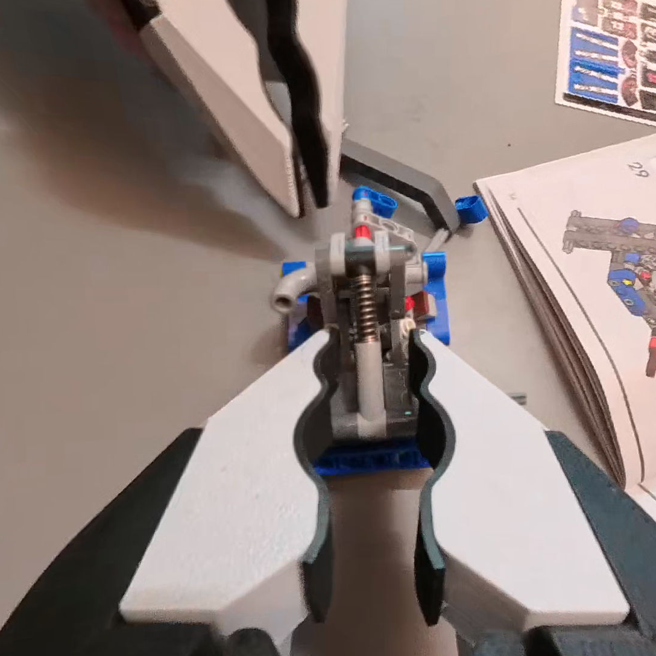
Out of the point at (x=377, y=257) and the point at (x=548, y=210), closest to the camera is the point at (x=377, y=257).
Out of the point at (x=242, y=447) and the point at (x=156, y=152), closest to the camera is the point at (x=242, y=447).
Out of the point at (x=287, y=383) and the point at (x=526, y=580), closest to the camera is the point at (x=526, y=580).
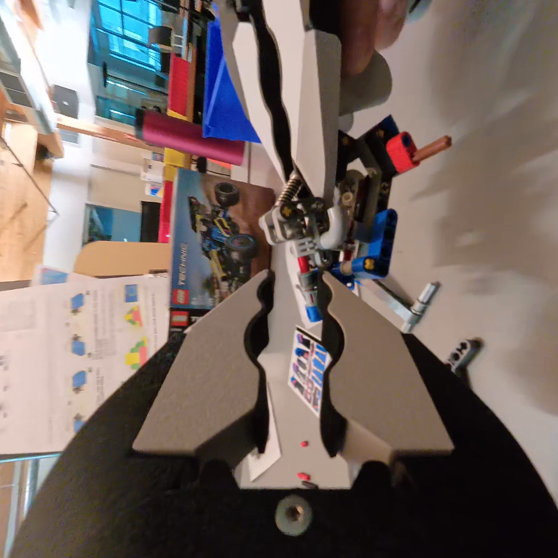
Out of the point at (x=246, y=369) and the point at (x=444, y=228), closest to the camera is the point at (x=246, y=369).
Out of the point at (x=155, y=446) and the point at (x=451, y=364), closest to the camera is the point at (x=155, y=446).
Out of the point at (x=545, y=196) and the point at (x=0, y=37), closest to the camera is the point at (x=545, y=196).
